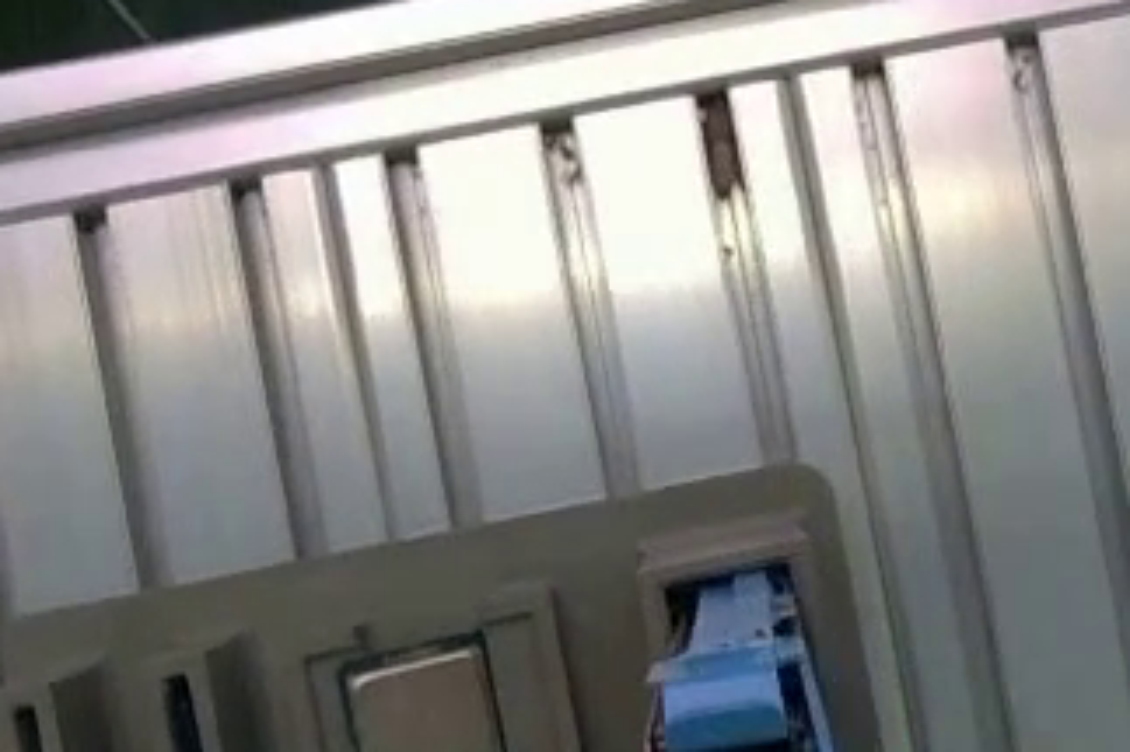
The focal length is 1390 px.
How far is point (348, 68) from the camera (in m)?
0.351
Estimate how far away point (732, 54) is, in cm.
35.1
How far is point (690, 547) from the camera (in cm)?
31.8
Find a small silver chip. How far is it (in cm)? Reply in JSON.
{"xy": [421, 715], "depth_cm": 32.8}
